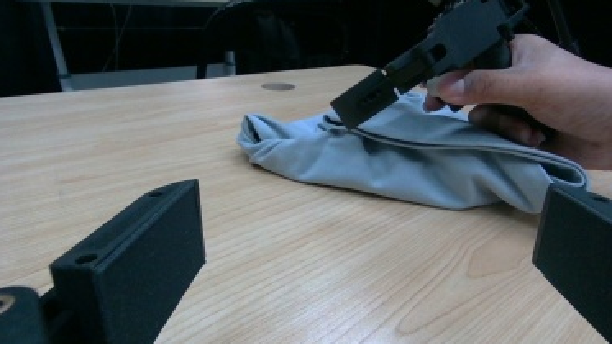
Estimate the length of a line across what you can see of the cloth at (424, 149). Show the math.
True span ~ 24.0 cm
Opposite edges: (246, 116), (586, 179)
Apparent span = sqrt((586 - 246)**2 + (179 - 116)**2) = 346 px
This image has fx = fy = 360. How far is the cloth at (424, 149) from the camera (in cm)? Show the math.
Depth = focal length * true span / apparent span = 360 * 24.0 / 346 = 25.0 cm
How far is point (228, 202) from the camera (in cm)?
23.9
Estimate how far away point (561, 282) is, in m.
0.081
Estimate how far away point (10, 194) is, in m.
0.230
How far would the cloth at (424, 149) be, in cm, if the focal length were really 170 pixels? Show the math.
Depth = focal length * true span / apparent span = 170 * 24.0 / 346 = 11.8 cm
